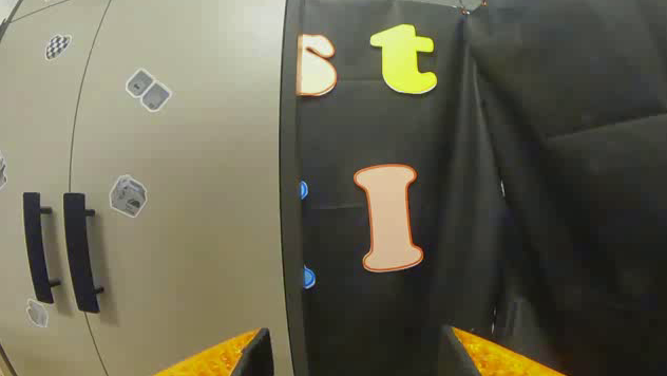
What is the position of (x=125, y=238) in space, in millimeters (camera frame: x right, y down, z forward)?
(-228, 60, 317)

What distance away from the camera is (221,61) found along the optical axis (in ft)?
1.113

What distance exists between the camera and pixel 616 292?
0.472 metres

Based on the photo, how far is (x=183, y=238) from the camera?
323 millimetres

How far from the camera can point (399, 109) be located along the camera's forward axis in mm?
915

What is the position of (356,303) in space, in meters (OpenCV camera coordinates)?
(0.059, 0.360, 0.882)

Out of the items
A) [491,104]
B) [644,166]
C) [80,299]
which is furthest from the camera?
[491,104]

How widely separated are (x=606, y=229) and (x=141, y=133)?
0.789 meters

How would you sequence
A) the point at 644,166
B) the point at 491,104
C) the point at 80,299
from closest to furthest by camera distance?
the point at 80,299
the point at 644,166
the point at 491,104

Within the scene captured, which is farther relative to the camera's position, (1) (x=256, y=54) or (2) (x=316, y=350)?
(2) (x=316, y=350)

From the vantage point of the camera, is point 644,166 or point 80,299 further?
point 644,166

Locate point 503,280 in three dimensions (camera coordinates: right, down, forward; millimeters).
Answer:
(475, 295, 835)

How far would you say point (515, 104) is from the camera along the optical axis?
762mm

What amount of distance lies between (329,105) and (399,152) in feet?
0.787

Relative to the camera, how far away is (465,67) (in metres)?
0.924

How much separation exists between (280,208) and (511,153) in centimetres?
70.7

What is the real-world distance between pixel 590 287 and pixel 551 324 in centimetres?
17.4

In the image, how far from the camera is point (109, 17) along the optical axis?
1.095 ft

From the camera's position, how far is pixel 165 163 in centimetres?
32.7

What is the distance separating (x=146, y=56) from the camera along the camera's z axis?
0.334 meters

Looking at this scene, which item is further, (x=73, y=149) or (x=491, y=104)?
(x=491, y=104)

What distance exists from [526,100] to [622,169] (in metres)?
0.337

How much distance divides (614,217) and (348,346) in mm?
783
